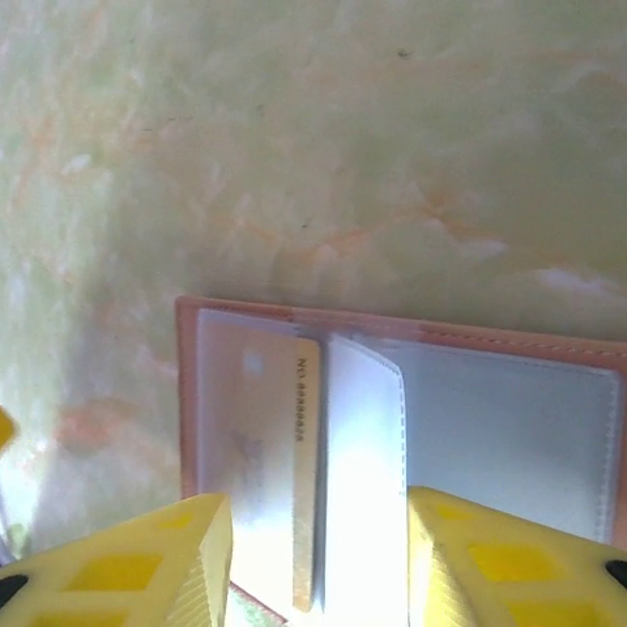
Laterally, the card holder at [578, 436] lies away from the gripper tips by six centimetres to the right.
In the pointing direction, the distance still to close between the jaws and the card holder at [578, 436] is two centimetres.
